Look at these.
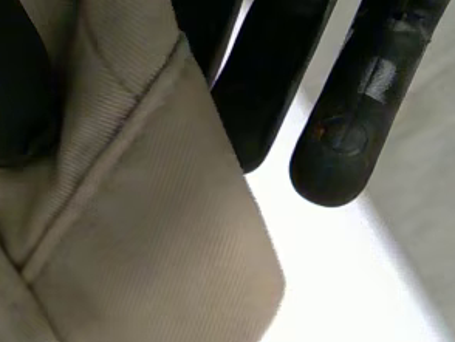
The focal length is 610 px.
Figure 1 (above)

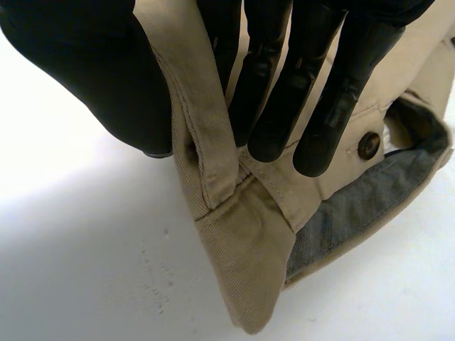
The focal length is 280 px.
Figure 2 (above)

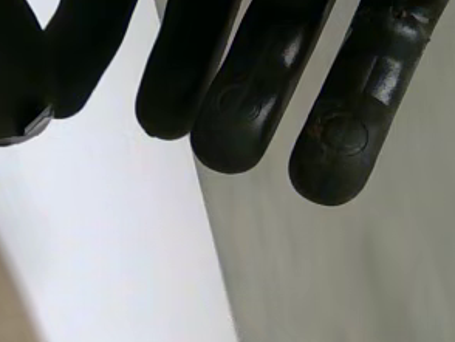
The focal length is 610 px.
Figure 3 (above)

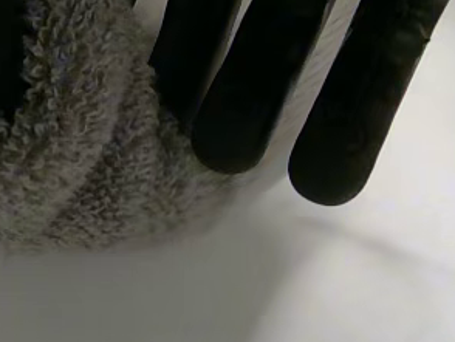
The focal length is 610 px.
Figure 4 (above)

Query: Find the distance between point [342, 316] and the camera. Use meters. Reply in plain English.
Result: The distance from the camera to point [342, 316] is 0.311 m.
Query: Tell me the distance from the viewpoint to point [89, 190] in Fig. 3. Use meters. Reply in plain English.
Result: From the lens, point [89, 190] in Fig. 3 is about 0.431 m away.
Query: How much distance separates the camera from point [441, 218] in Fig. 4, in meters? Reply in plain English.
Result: The picture puts point [441, 218] in Fig. 4 at a depth of 0.388 m.
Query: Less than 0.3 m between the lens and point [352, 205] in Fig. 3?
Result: No.
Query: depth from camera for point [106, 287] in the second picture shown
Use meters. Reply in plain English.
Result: The distance between the lens and point [106, 287] in the second picture shown is 0.186 m.
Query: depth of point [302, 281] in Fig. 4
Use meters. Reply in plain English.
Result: Along the camera's viewing axis, point [302, 281] in Fig. 4 is 0.313 m out.
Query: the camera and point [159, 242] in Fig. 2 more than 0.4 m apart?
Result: No.
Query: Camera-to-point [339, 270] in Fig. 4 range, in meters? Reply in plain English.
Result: The distance from the camera to point [339, 270] in Fig. 4 is 0.329 m.
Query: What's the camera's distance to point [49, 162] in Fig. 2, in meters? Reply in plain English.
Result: Point [49, 162] in Fig. 2 sits 0.205 m from the camera.
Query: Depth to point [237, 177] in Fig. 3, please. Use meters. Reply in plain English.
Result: Measured from the camera, point [237, 177] in Fig. 3 is 0.684 m away.
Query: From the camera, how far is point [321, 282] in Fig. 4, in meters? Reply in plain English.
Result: Along the camera's viewing axis, point [321, 282] in Fig. 4 is 0.318 m out.
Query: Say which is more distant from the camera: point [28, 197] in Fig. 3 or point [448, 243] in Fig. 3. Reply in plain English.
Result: Of the two, point [28, 197] in Fig. 3 and point [448, 243] in Fig. 3, the farther is point [448, 243] in Fig. 3.
